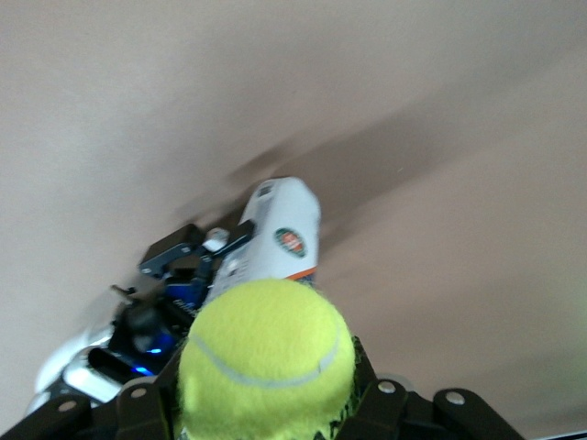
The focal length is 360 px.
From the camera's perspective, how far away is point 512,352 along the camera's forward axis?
51.4 cm

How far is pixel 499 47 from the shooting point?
0.291m

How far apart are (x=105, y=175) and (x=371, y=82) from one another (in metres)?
0.292

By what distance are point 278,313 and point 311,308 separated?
0.011 metres

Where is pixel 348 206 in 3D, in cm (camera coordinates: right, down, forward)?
(5.8, -1.6, 38.9)

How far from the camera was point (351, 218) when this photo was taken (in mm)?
398

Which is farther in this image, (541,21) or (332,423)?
(541,21)

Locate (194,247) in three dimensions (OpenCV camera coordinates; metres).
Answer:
(-0.084, 0.022, 0.295)

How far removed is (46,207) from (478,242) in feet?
1.651

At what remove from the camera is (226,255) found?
0.972 ft

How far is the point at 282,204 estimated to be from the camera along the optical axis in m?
0.324

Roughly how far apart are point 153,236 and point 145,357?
15.7cm

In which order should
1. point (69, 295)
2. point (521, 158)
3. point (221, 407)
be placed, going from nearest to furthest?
point (221, 407)
point (521, 158)
point (69, 295)

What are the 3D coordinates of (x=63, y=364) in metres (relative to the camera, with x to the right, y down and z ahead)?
(-0.208, 0.128, 0.315)

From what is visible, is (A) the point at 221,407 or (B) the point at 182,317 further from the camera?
(B) the point at 182,317

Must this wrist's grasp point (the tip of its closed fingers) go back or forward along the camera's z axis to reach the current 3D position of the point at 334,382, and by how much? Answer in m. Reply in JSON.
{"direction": "back", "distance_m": 0.063}

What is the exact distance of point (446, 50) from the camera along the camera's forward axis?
295 mm

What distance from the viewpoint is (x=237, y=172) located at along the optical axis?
0.374 meters

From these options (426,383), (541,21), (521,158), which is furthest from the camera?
(426,383)

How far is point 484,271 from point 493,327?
111 millimetres

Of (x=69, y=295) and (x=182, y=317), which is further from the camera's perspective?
(x=69, y=295)

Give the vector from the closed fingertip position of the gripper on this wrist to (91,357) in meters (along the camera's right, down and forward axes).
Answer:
(-0.146, 0.045, 0.107)

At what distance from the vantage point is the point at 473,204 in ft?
1.240

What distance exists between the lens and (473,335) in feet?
1.631

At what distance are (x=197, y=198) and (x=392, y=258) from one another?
0.782 feet

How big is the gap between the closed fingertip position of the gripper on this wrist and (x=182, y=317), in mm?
190

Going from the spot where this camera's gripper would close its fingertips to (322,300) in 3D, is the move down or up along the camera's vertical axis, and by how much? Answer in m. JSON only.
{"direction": "up", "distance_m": 0.033}
